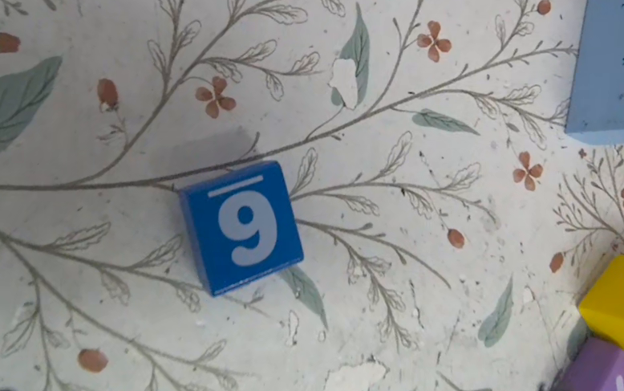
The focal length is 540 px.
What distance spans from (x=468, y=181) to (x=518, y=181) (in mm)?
25

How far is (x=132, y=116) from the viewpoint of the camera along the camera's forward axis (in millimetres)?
160

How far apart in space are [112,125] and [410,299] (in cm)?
11.6

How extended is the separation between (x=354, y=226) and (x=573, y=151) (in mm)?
107

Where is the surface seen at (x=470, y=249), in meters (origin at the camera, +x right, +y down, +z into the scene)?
(0.059, 0.017, 0.211)

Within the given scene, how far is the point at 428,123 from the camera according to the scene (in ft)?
0.661

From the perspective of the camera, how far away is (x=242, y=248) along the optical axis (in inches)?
6.26

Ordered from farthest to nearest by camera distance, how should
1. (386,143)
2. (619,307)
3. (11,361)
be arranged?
(619,307), (386,143), (11,361)

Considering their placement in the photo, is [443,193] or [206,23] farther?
[443,193]

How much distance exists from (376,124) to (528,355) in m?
0.105

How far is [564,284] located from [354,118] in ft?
0.367

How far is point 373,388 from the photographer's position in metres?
0.196

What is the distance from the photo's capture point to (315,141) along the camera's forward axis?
18.4 centimetres

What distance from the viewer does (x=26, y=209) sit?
15.0 cm

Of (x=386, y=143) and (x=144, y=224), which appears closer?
(x=144, y=224)

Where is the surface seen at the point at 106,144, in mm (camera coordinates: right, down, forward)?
(-61, -15, 157)

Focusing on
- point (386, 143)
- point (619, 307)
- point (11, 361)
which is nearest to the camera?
point (11, 361)

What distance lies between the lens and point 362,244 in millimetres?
192

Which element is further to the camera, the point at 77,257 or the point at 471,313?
the point at 471,313

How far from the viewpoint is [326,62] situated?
0.184 metres

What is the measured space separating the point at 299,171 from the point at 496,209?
0.274 ft

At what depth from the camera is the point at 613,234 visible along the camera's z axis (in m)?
0.240

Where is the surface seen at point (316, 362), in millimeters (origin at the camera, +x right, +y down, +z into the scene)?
(1, 50, 187)
